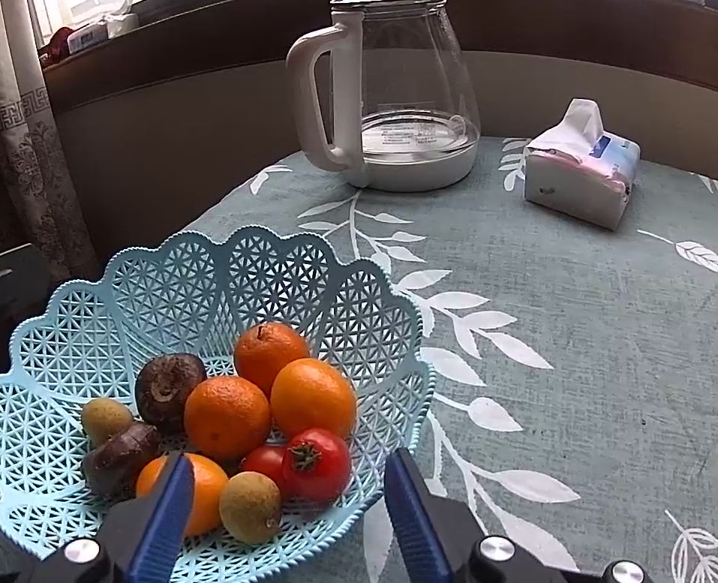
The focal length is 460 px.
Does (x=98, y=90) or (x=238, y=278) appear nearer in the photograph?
(x=238, y=278)

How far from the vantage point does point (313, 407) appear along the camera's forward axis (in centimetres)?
18.8

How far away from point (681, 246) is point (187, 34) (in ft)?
2.42

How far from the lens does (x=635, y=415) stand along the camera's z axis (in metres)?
0.21

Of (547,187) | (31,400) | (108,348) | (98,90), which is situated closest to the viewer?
(31,400)

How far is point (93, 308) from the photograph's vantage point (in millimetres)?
241

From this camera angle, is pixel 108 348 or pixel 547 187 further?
pixel 547 187

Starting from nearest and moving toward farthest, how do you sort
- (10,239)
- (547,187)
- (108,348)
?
(108,348), (547,187), (10,239)

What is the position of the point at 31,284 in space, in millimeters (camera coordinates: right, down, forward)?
(-100, -5, 117)

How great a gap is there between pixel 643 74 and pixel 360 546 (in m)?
0.63

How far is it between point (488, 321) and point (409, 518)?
0.662 ft

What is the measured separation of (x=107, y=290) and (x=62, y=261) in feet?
2.47

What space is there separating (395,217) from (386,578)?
287 millimetres

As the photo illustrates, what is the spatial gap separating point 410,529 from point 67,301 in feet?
0.77

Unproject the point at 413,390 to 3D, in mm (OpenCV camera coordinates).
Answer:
(23, 40, 185)

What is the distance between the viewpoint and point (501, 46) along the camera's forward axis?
0.53 meters

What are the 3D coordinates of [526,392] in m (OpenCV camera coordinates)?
(0.090, 0.051, 0.230)

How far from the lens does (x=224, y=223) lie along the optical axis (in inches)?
15.04

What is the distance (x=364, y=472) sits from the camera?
174mm

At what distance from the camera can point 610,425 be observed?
20.6cm

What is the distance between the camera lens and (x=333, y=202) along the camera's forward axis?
416mm

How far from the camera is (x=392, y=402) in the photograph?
19.8 centimetres
